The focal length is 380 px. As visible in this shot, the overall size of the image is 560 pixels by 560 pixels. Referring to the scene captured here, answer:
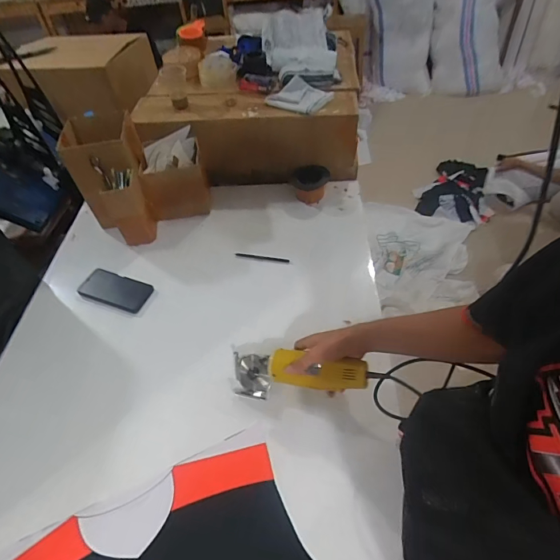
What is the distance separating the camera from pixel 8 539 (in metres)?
0.57

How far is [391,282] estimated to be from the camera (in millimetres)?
1795

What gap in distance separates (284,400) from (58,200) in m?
0.99

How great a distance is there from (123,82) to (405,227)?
145.9cm

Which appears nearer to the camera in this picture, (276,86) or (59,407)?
(59,407)

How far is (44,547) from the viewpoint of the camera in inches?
22.60

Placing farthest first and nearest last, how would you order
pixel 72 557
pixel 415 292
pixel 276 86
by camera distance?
pixel 415 292
pixel 276 86
pixel 72 557

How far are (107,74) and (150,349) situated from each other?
3.220 ft

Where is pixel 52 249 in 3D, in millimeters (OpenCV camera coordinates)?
(-727, -98, 1226)

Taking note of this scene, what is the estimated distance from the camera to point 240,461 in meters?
0.64

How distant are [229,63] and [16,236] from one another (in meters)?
0.83

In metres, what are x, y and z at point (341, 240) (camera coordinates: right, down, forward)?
(0.154, -0.098, 0.962)

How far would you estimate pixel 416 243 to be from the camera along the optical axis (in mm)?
1959

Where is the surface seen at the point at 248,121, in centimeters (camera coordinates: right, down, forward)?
(-8.1, -40.7, 98.5)

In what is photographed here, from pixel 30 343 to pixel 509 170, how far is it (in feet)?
7.08

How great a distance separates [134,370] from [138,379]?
25mm

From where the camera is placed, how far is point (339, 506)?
598 mm

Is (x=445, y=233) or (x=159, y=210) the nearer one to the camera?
(x=159, y=210)

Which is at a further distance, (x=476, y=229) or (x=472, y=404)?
(x=476, y=229)

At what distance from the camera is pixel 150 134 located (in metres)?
1.04

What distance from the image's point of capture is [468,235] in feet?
6.54

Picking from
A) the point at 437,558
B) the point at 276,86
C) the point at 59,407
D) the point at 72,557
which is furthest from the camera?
the point at 276,86

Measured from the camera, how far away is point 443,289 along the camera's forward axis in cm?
179.7
